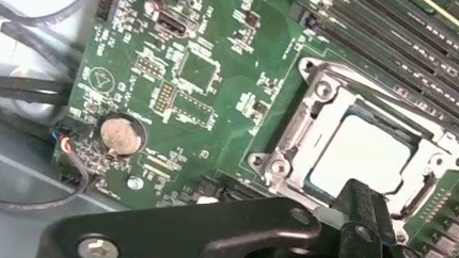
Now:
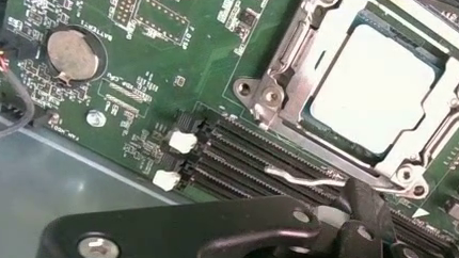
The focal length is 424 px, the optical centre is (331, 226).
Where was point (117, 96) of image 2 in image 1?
[153, 165]
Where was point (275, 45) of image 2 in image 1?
[282, 128]
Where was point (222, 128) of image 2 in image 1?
[239, 192]
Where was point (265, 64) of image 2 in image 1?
[274, 142]
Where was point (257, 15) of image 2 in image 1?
[268, 105]
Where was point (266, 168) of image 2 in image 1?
hidden
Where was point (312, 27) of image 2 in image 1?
[311, 116]
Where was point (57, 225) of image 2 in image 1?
on the gripper
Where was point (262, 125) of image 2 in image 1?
[271, 188]
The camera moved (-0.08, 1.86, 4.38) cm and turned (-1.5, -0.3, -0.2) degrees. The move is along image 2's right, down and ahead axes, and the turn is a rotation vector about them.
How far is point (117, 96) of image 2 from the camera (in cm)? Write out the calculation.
Match in image 1: (153, 165)
Lens distortion: small
With the camera's turn undone = (153, 165) rotated by (1.5, 0.3, 0.2) degrees = (155, 153)
Shift in y = 153 - 96 = 57 px
Pixels from centre = 153 - 226 = -73 px
Depth = (focal length × move down - pixels from centre × move ahead) / shift = (424 × 1.86 - (-73) × 4.38) / 57 = (788.64 - (-319.74)) / 57 = 1108.38 / 57 = 19.4 cm
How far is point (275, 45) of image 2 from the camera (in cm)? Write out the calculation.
Match in image 1: (282, 128)
Lens distortion: small
With the camera's turn undone = (282, 128) rotated by (1.5, 0.3, 0.2) degrees = (284, 116)
Shift in y = 116 - 45 = 71 px
Pixels from centre = 116 - 226 = -110 px
Depth = (focal length × move down - pixels from centre × move ahead) / shift = (424 × 1.86 - (-110) × 4.38) / 71 = (788.64 - (-481.8)) / 71 = 1270.44 / 71 = 17.9 cm
